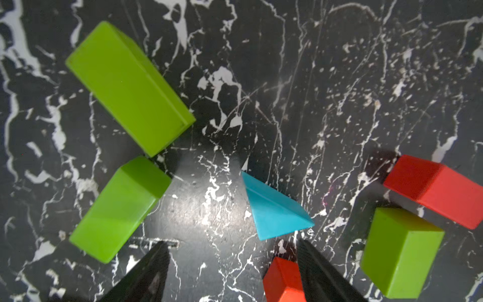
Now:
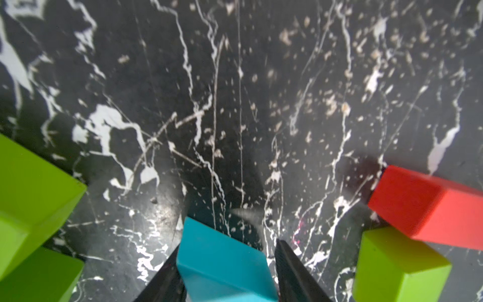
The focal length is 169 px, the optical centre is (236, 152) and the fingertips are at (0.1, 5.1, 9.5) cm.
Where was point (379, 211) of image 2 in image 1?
[392, 186]
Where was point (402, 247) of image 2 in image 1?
[407, 218]
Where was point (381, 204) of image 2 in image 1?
[394, 181]
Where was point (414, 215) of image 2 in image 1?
[420, 184]
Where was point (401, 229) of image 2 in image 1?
[409, 197]
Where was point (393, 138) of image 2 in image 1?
[407, 133]
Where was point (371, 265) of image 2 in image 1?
[381, 232]
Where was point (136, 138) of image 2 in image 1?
[236, 94]
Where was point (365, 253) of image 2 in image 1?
[376, 223]
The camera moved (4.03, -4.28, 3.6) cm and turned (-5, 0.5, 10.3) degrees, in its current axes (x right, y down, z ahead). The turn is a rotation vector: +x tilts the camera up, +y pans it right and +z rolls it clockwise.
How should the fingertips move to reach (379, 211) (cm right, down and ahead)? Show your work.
Match in image 1: (392, 186)
Lens distortion: small
Corrected for the turn = (392, 186) rotated by (5, -0.5, -10.3) degrees = (391, 143)
Parallax in y = 143 - 211 = -68 px
Pixels from centre = 143 - 152 = -9 px
Depth = (focal length * move down - pixels from centre * move ahead) / parallax = (169 * (-4.28) - (-9) * 3.6) / (-68) = (-723.32 - (-32.4)) / (-68) = -690.92 / (-68) = 10.2 cm
Right of the camera ~ 8.7 cm
Down from the camera ~ 3.3 cm
From the fingertips = (right, down, depth) - fingertips = (8.7, 3.3, 10.2) - (0.1, 5.1, 9.5) = (8.6, -1.8, 0.7) cm
Between the fingers? no
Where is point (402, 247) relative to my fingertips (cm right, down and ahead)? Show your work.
Match in image 1: (407, 218)
Lens distortion: small
Corrected for the turn = (407, 218) rotated by (5, -0.5, -10.3) degrees = (408, 171)
Parallax in y = 171 - 247 = -76 px
Pixels from centre = 171 - 152 = 19 px
Depth = (focal length * move down - pixels from centre * move ahead) / parallax = (169 * (-4.28) - 19 * 3.6) / (-76) = (-723.32 - 68.4) / (-76) = -791.72 / (-76) = 10.4 cm
Right of the camera ~ 10.3 cm
Down from the camera ~ 5.5 cm
From the fingertips = (right, down, depth) - fingertips = (10.3, 5.5, 10.4) - (0.1, 5.1, 9.5) = (10.2, 0.4, 0.9) cm
Between the fingers? no
